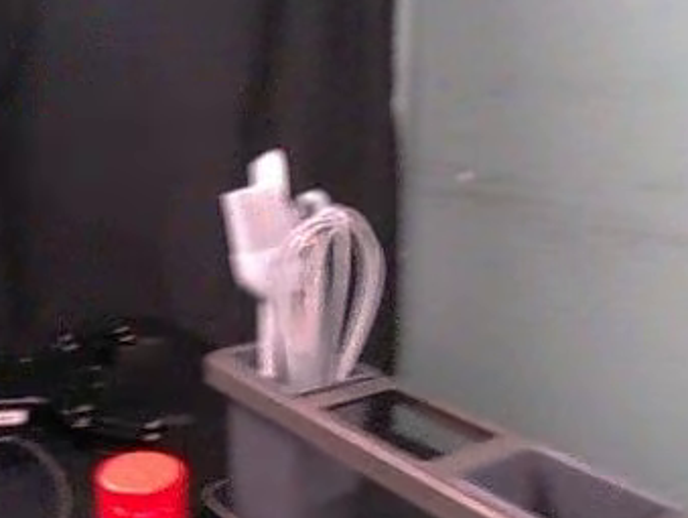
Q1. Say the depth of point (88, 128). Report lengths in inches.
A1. Estimated at 34.2 in.

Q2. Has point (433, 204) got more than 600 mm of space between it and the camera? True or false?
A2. true

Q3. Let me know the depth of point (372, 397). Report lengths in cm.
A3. Its depth is about 36.8 cm.

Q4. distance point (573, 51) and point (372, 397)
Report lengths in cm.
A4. 61.0 cm or so.

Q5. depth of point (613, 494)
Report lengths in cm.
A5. The depth is 29.4 cm.

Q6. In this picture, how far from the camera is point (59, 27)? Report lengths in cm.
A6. Approximately 82.2 cm.

